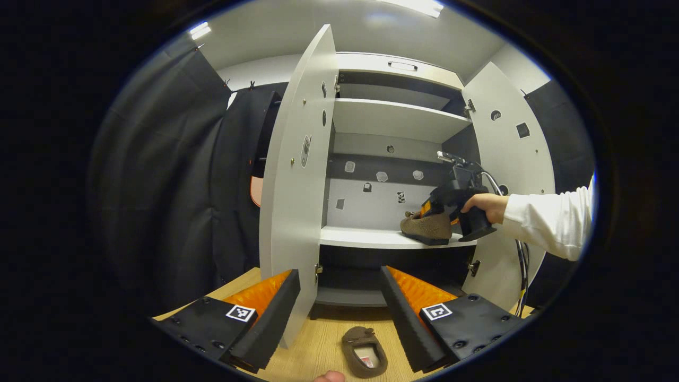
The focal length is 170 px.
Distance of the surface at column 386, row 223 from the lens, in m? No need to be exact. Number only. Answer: 0.70
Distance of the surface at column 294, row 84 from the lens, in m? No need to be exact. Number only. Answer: 0.17
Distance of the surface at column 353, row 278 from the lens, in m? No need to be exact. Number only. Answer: 0.55
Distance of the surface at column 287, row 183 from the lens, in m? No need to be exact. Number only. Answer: 0.19
